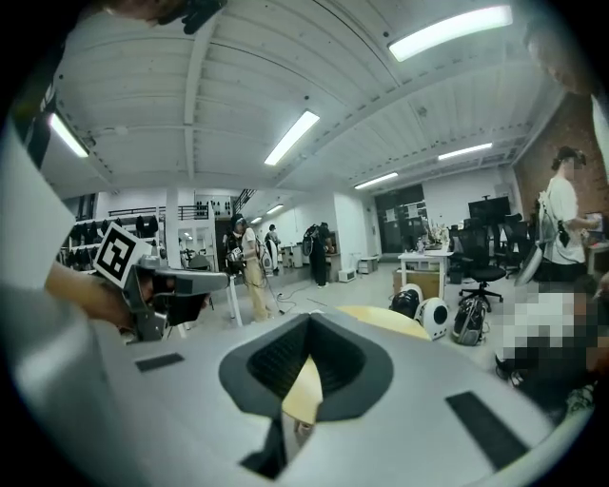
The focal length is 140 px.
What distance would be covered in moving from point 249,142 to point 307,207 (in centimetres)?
282.9

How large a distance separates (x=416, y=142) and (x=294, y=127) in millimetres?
2721

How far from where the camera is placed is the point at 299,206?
501.9cm

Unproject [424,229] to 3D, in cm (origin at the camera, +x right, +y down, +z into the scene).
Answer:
(238.0, -25.4, 250.4)

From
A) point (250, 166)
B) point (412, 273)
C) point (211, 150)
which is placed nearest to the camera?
point (412, 273)

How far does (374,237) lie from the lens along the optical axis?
5283 mm

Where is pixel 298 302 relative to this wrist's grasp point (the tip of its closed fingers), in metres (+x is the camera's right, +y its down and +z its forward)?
(-0.205, 1.106, 2.498)

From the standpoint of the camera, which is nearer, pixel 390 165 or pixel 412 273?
pixel 412 273

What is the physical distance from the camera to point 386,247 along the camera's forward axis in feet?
17.479

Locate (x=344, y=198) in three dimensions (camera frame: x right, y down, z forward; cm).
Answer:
(109.2, -134.9, 426.6)

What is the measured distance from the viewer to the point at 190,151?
5.635ft

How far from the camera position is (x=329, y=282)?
3.752 meters

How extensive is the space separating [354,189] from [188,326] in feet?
18.225

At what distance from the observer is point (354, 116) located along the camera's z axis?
5.645ft

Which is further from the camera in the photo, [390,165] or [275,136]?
[390,165]

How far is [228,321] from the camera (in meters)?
2.052

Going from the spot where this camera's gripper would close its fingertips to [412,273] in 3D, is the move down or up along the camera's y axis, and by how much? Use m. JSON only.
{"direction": "down", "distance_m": 0.390}

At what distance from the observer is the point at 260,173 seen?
3.332m

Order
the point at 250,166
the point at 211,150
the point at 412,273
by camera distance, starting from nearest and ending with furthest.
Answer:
1. the point at 412,273
2. the point at 211,150
3. the point at 250,166

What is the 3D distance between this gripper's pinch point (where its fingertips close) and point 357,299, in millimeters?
2695

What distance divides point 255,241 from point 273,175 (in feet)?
7.998

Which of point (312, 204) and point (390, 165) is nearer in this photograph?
point (390, 165)

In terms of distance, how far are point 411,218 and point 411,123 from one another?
3.575 m

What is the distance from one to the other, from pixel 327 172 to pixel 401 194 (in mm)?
3063

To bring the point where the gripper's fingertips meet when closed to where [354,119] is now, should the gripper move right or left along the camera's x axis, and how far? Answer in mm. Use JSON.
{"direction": "right", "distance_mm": 685}

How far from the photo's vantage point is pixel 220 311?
93.11 inches

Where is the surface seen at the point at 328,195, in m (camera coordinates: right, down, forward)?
(0.562, -1.360, 4.065)
